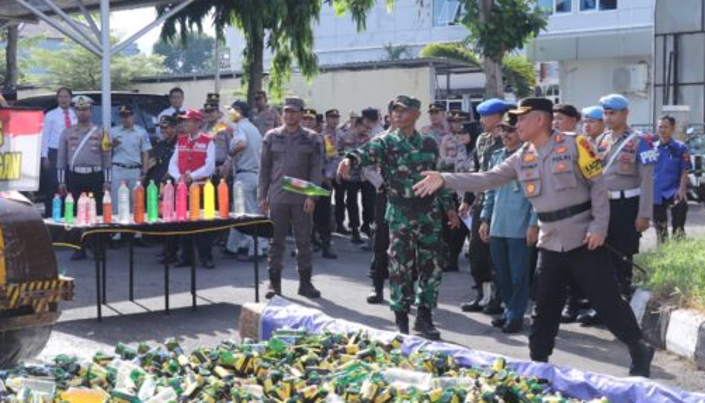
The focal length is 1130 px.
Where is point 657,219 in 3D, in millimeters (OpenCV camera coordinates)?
(3674, 221, 13747)

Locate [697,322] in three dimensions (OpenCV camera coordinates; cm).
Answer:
(264, 93, 874)

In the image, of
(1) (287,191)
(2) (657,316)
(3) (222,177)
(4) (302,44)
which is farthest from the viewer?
(4) (302,44)

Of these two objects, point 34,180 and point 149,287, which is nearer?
point 34,180

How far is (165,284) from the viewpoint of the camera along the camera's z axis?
11.0 meters

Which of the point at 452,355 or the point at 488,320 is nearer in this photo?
the point at 452,355

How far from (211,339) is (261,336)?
1.86m

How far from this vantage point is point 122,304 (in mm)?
10747

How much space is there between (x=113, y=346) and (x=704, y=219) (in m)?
13.7

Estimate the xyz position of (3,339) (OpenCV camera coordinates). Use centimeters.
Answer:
(-240, 94, 769)

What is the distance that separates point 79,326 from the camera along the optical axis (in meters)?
9.56

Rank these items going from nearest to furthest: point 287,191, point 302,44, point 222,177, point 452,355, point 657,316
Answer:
point 452,355, point 657,316, point 287,191, point 222,177, point 302,44

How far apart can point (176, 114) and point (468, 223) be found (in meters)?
5.01

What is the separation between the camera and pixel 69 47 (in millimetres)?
57709

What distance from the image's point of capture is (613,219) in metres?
9.88

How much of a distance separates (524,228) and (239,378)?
429 cm

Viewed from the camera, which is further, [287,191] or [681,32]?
[681,32]

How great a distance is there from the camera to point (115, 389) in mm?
5544

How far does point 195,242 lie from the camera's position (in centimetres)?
1381

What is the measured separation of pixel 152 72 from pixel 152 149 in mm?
45207

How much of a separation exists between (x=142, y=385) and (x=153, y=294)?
231 inches

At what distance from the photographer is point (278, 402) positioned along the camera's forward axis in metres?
5.48

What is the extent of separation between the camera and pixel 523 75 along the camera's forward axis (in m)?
38.5
